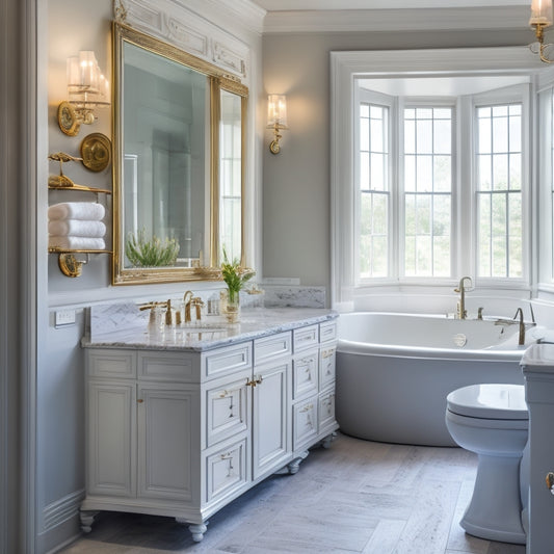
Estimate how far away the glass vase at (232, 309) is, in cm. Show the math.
Endpoints: (232, 290), (232, 323)
Real size ≈ 16.9 cm
Apparent size = 323 - 290 = 33 px
Focal length ≈ 790 px
Depth = focal length × real size / apparent size = 790 × 16.9 / 33 = 404.6 cm
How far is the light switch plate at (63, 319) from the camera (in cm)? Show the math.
Endpoints: (54, 318), (75, 318)
Real size ≈ 8.2 cm
Apparent size = 75 - 54 = 21 px
Depth = focal length × real size / apparent size = 790 × 8.2 / 21 = 308.5 cm
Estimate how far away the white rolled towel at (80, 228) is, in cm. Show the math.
Endpoints: (48, 228), (106, 229)
Real size ≈ 22.4 cm
Apparent size = √((106 - 48)² + (229 - 228)²) = 58 px
Depth = focal length × real size / apparent size = 790 × 22.4 / 58 = 305.1 cm
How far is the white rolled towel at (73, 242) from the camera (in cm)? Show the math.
Endpoints: (48, 242), (105, 244)
Real size ≈ 21.9 cm
Apparent size = √((105 - 48)² + (244 - 242)²) = 57 px
Depth = focal length × real size / apparent size = 790 × 21.9 / 57 = 303.5 cm
